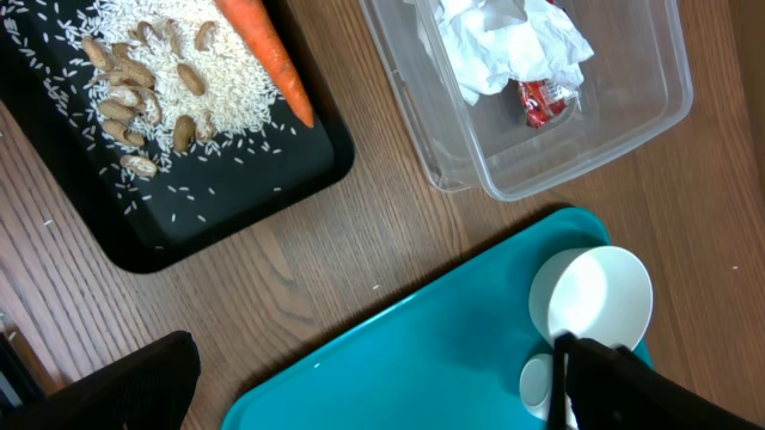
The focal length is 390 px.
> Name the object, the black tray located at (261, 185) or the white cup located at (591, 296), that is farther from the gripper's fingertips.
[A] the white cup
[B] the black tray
A
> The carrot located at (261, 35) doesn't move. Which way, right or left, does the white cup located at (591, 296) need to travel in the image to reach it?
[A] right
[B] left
B
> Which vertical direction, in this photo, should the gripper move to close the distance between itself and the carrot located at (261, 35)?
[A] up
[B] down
A
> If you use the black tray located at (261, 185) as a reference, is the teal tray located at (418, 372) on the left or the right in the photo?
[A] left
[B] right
B
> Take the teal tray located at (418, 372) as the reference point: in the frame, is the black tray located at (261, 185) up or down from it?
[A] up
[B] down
A
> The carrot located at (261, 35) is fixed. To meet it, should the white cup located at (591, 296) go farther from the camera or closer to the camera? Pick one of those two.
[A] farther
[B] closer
B
